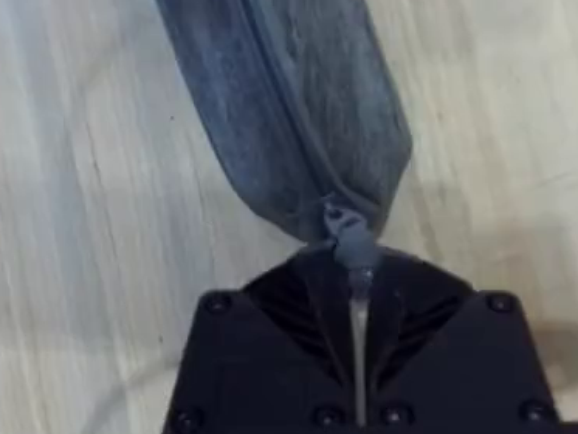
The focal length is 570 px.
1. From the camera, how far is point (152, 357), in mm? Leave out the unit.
260
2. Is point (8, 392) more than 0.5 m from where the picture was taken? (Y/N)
N
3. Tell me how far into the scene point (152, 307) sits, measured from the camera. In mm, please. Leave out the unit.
262
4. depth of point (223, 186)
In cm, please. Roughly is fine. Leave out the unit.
26
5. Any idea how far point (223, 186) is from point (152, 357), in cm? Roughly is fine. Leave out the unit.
8
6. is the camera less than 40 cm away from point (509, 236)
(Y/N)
Y
